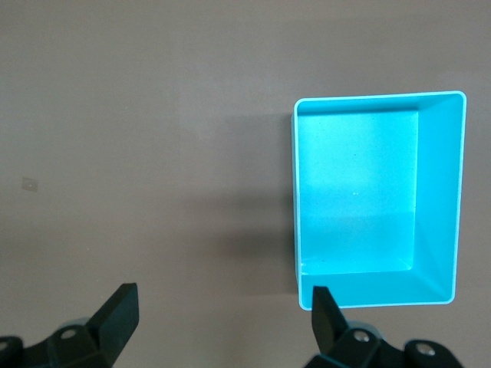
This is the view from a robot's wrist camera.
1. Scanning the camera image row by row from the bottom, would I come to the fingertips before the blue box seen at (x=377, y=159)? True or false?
True.
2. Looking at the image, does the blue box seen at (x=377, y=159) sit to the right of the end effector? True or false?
True.
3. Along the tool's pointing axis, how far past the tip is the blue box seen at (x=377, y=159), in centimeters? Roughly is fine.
36
